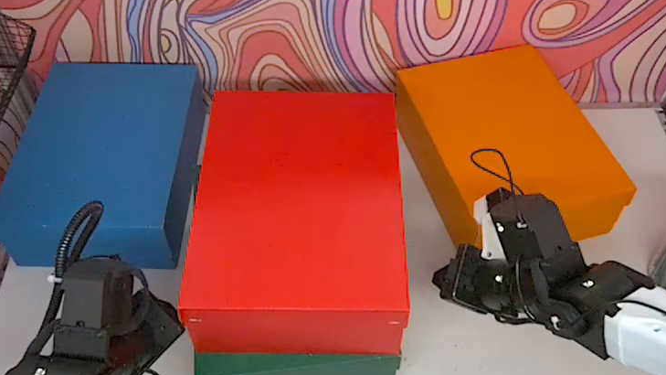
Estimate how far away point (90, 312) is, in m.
0.601
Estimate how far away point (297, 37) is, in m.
1.157
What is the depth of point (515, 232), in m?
0.667
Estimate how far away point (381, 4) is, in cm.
110.9
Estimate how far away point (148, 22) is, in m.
1.128
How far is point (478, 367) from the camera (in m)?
0.922
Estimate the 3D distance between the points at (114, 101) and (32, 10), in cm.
20.2
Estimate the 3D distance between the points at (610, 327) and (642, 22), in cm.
74.2
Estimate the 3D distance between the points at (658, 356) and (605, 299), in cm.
6.6
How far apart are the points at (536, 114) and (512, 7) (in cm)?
19.6
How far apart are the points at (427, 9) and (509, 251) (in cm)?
57.1
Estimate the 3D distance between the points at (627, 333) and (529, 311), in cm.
13.3
